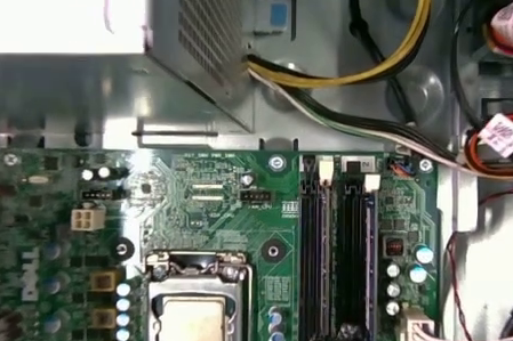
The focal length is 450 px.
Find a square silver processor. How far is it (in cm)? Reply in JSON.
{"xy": [193, 322], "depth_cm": 21.7}
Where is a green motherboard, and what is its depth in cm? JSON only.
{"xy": [81, 230], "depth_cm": 22.3}
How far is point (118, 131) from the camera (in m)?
0.227
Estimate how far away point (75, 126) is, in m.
0.208
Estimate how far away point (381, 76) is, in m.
0.188
